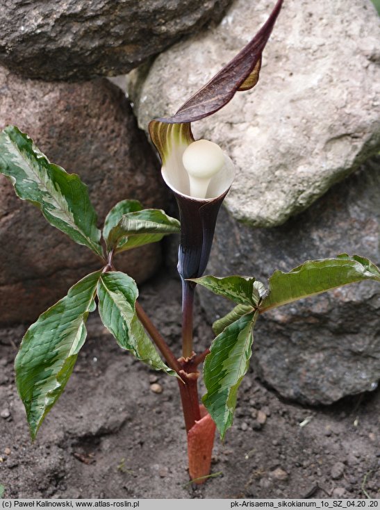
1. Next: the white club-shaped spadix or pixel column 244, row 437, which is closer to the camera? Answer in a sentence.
Between pixel column 244, row 437 and the white club-shaped spadix, the nearer to the camera turns out to be the white club-shaped spadix.
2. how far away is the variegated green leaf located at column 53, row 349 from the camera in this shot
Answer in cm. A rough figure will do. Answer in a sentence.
In this image, the depth of the variegated green leaf located at column 53, row 349 is roughly 59cm.
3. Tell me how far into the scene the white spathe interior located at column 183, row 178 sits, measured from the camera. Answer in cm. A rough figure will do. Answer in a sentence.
The white spathe interior located at column 183, row 178 has a depth from the camera of 60cm.
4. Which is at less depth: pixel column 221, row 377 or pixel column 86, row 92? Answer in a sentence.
Checking pixel column 221, row 377 against pixel column 86, row 92, the one with less depth is pixel column 221, row 377.
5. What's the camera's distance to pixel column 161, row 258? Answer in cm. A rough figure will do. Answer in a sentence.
Pixel column 161, row 258 lies at roughly 91cm from the camera.
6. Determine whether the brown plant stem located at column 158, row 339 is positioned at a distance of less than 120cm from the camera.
Yes
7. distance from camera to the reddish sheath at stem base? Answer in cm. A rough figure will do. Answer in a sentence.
The reddish sheath at stem base is at a depth of 68cm.
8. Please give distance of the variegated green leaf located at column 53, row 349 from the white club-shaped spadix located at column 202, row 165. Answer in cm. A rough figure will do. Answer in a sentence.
Taking depth into account, the variegated green leaf located at column 53, row 349 and the white club-shaped spadix located at column 202, row 165 are 16cm apart.
